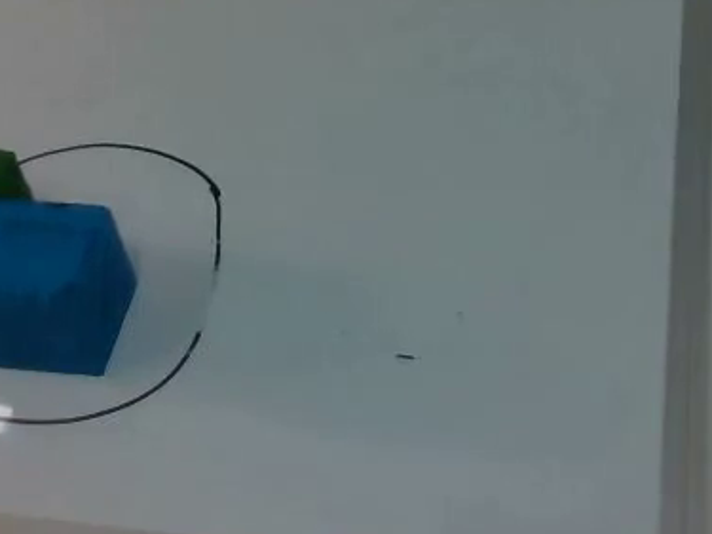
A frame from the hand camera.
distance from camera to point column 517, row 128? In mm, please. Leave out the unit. 555
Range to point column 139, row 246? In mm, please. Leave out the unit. 524
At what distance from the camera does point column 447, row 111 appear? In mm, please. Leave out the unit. 567
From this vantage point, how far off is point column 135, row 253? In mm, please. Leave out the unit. 522
